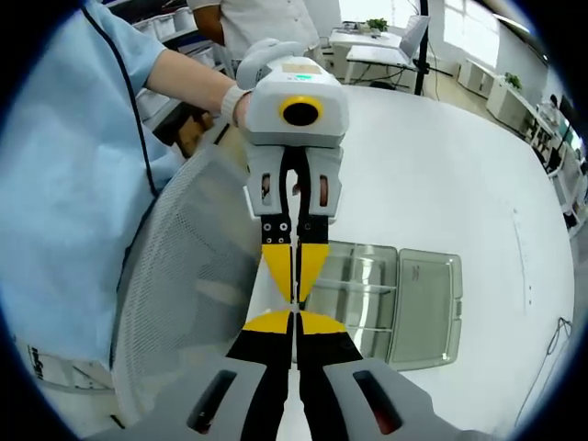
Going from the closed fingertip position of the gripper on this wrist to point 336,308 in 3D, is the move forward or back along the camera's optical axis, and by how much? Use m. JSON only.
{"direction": "forward", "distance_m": 0.121}

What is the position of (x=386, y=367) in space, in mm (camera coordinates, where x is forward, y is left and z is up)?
(49, -32, -51)

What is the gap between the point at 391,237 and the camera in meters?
0.28

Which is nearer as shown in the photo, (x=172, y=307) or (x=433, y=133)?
(x=172, y=307)

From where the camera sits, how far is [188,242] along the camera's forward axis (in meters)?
0.25

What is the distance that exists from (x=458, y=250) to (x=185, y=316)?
462mm

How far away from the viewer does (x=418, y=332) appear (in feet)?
0.61

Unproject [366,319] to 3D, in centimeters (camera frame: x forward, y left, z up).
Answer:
(23.2, -9.8, -13.0)

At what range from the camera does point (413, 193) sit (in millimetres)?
311

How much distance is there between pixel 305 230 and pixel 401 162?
32.7 centimetres

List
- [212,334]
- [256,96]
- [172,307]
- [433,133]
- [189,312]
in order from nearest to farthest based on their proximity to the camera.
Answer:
1. [256,96]
2. [172,307]
3. [189,312]
4. [212,334]
5. [433,133]

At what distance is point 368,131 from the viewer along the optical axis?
1.341ft

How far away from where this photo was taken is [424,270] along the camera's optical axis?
0.731 ft

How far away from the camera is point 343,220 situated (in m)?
0.31

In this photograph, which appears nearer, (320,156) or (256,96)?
(256,96)

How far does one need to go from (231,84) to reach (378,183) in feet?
0.98

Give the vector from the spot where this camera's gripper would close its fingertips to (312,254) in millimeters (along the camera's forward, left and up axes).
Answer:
(17, -9, 39)

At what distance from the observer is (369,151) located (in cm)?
37.6

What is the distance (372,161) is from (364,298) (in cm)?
26.7

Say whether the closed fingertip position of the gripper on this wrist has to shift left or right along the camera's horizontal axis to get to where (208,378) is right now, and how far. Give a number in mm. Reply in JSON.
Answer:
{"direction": "left", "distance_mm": 32}

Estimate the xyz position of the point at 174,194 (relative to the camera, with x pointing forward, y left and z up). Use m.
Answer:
(0.215, 0.156, 0.039)

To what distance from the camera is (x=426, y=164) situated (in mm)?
338

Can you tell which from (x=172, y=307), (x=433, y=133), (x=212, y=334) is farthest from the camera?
(x=433, y=133)

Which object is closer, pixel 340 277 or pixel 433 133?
pixel 340 277

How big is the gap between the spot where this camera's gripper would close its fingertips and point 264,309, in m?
0.16

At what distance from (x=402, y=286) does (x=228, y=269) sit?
0.28m

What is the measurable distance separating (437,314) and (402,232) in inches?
5.65
